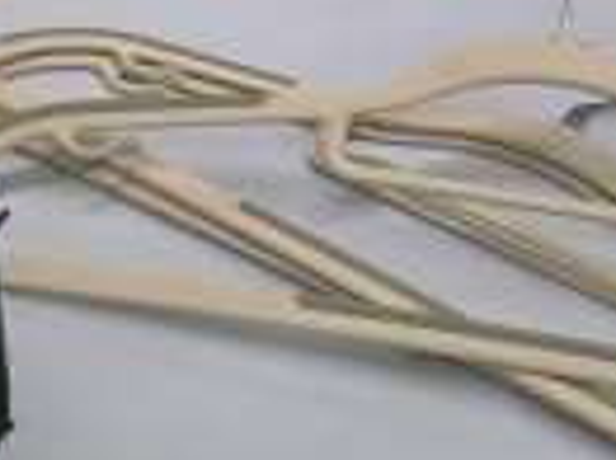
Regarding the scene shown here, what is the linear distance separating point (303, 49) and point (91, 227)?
14.1 cm

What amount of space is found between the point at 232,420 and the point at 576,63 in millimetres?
188

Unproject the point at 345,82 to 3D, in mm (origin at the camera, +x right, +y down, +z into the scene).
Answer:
(16, -63, 427)

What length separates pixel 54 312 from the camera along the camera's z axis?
0.320m

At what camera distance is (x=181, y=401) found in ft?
0.984

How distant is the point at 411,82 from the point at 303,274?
0.101 m

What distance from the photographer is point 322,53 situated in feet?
1.448

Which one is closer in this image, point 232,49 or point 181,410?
point 181,410

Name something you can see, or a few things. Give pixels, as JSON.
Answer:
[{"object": "hangers", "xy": [397, 199]}]

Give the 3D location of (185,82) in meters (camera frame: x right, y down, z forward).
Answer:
(-0.049, -0.060, 0.408)

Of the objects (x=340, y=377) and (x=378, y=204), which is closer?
(x=340, y=377)

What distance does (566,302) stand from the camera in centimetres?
34.7

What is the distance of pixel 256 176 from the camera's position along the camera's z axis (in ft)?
1.239

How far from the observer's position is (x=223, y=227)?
0.349 metres

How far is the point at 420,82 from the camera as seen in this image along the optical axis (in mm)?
393

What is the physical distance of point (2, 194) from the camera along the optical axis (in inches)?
14.03

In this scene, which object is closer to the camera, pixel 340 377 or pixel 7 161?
pixel 340 377

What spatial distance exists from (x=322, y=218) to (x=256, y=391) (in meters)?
0.081
